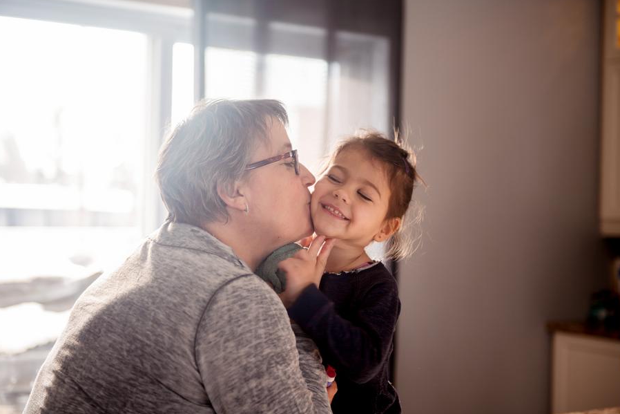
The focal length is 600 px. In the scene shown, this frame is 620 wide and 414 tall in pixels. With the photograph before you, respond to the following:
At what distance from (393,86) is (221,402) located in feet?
8.33

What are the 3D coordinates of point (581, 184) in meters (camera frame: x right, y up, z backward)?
(1.73, 0.14, -3.86)

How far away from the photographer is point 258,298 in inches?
39.4

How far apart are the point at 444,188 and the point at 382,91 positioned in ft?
2.18

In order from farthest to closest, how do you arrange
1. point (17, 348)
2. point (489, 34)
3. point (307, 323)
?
point (489, 34) > point (17, 348) > point (307, 323)

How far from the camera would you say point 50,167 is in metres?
2.91

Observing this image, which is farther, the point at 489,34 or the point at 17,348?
the point at 489,34

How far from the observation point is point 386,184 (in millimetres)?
1657

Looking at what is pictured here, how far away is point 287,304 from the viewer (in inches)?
48.7

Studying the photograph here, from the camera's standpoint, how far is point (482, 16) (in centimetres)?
356

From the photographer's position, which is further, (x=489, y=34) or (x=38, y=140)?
(x=489, y=34)

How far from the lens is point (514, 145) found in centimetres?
367

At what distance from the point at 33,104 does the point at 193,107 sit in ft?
6.55

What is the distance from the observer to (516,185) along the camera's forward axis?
144 inches

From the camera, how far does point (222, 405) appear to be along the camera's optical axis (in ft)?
3.15

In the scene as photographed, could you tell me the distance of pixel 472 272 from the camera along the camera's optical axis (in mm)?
3525

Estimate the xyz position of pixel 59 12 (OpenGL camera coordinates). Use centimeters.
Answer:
(-122, 95, -294)

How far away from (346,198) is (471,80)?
226 cm

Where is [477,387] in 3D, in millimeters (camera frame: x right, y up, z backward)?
(984, -1060, -3549)

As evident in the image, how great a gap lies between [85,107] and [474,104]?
84.7 inches

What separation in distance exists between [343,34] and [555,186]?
5.57 feet

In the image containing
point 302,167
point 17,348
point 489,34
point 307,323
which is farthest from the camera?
point 489,34

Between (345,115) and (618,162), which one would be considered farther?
(618,162)
